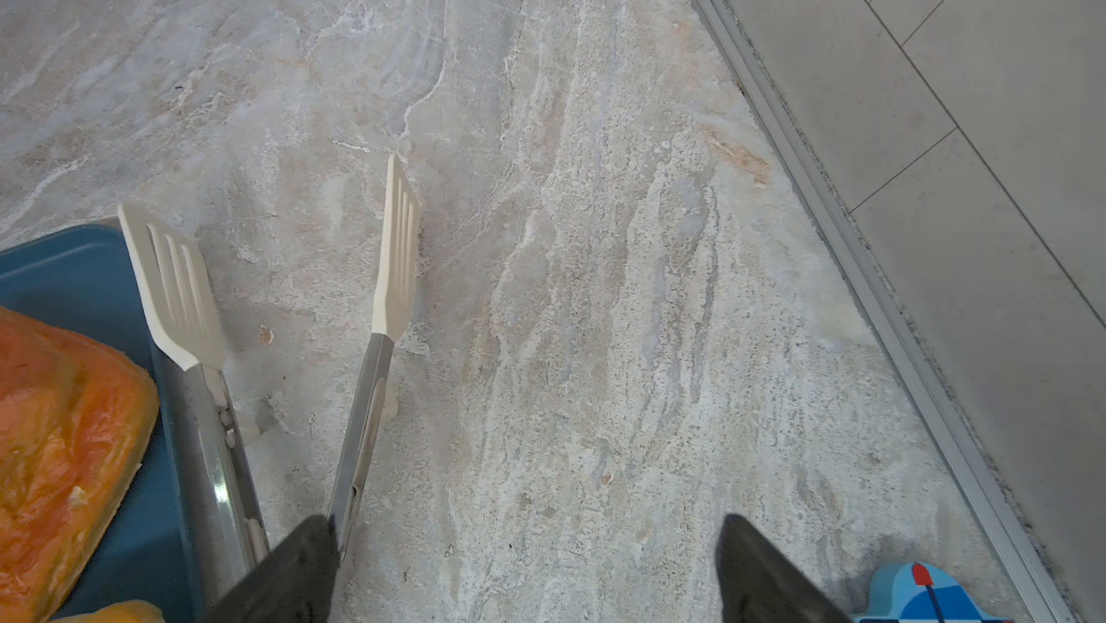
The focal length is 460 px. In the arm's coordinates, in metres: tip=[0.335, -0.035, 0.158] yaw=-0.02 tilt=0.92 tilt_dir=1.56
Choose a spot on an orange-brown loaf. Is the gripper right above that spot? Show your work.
Orange-brown loaf: pixel (27, 412)
Going straight down, the gripper lands at: (511, 529)
Offset right in the picture: about -0.206 m
Offset up in the picture: about 0.044 m
Picture right, in the arm's axes = (cos(yaw), sin(yaw)) = (cos(-0.02), sin(-0.02)) = (1.000, -0.020)
Picture up, in the arm's axes = (-sin(yaw), cos(yaw)) = (0.020, 1.000)
Move = offset right * picture right + offset up * picture up = -0.206 * (1.000, -0.020) + 0.044 * (0.020, 1.000) = (-0.205, 0.048) m
New position = tip + move = (0.335, -0.035) + (-0.205, 0.048) = (0.130, 0.013) m
Distance to move = sqrt((-0.205)^2 + 0.048^2) = 0.211 m
Lined up (within 0.02 m)? 0.211 >= 0.02, so no
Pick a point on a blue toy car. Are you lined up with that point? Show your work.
Blue toy car: pixel (921, 619)
Going straight down, the gripper lands at: (511, 529)
Offset right in the picture: about 0.180 m
Offset up in the picture: about -0.032 m
Picture right, in the arm's axes = (cos(yaw), sin(yaw)) = (cos(-0.02), sin(-0.02)) = (1.000, -0.020)
Picture up, in the arm's axes = (-sin(yaw), cos(yaw)) = (0.020, 1.000)
Move = offset right * picture right + offset up * picture up = 0.180 * (1.000, -0.020) + (-0.032) * (0.020, 1.000) = (0.179, -0.036) m
New position = tip + move = (0.335, -0.035) + (0.179, -0.036) = (0.514, -0.071) m
Distance to move = sqrt(0.179^2 + (-0.036)^2) = 0.183 m
Lined up (within 0.02 m)? 0.183 >= 0.02, so no
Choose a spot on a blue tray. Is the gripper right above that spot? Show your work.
Blue tray: pixel (63, 278)
Going straight down, the gripper lands at: (511, 529)
Offset right in the picture: about -0.260 m
Offset up in the picture: about 0.124 m
Picture right, in the arm's axes = (cos(yaw), sin(yaw)) = (cos(-0.02), sin(-0.02)) = (1.000, -0.020)
Picture up, in the arm's axes = (-sin(yaw), cos(yaw)) = (0.020, 1.000)
Move = offset right * picture right + offset up * picture up = -0.260 * (1.000, -0.020) + 0.124 * (0.020, 1.000) = (-0.258, 0.129) m
New position = tip + move = (0.335, -0.035) + (-0.258, 0.129) = (0.077, 0.094) m
Distance to move = sqrt((-0.258)^2 + 0.129^2) = 0.288 m
Lined up (within 0.02 m)? 0.288 >= 0.02, so no
